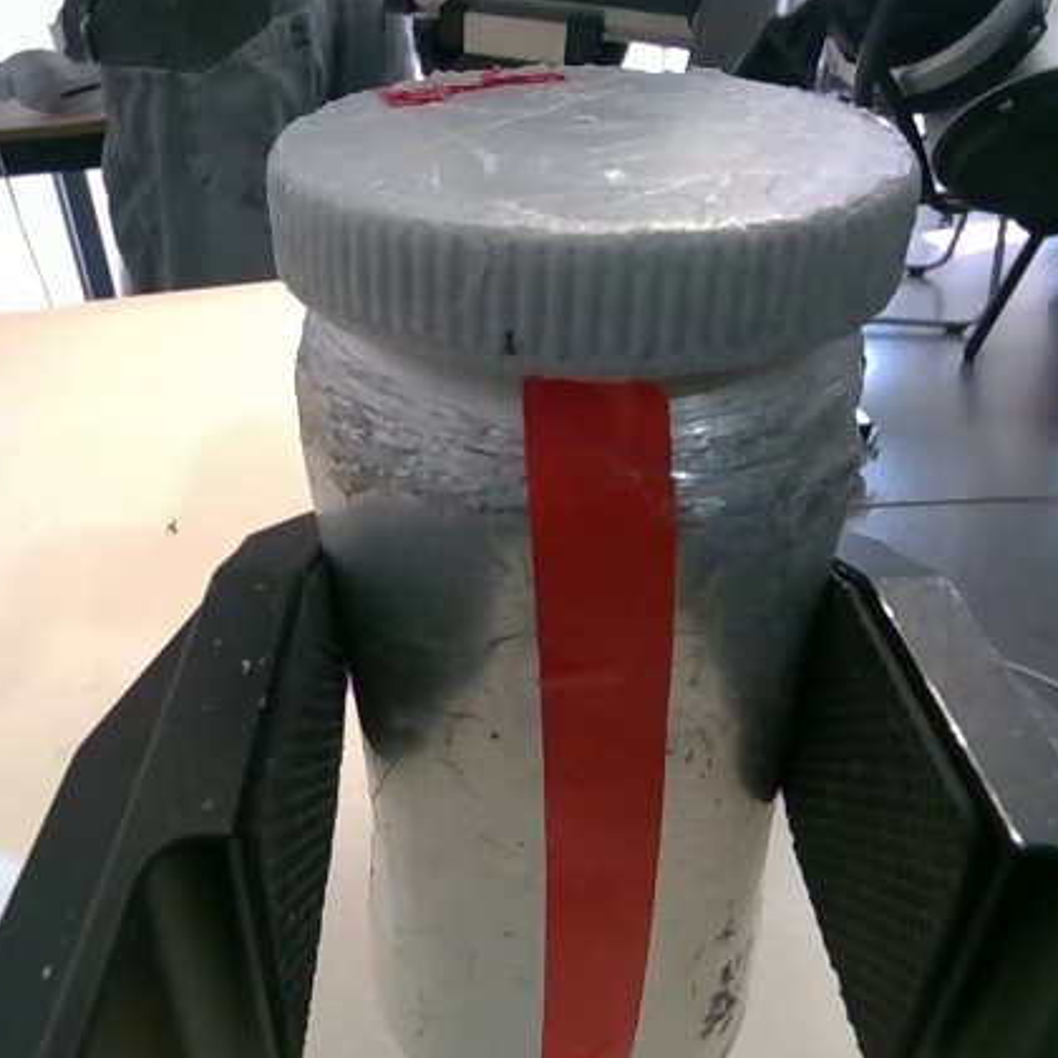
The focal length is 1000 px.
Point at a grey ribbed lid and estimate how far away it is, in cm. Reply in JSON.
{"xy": [615, 222], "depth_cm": 5.9}
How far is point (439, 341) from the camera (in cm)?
6.1
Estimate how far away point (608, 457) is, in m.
0.06
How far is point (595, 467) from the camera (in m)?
0.06
